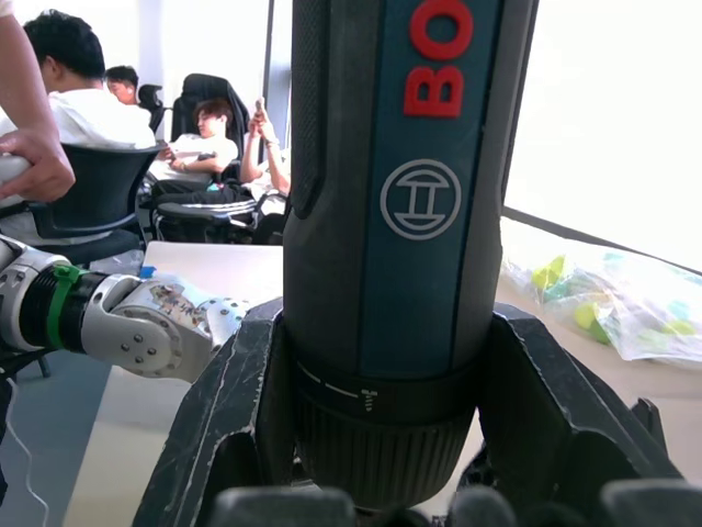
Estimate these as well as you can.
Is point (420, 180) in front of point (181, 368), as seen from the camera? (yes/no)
yes
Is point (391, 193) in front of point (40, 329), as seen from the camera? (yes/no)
yes
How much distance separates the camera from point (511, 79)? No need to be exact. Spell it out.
six centimetres
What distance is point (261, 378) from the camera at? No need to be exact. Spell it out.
six centimetres
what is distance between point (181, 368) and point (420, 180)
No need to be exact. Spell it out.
twenty-seven centimetres
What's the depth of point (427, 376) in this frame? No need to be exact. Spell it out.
seven centimetres
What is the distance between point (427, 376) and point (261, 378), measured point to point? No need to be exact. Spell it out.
three centimetres
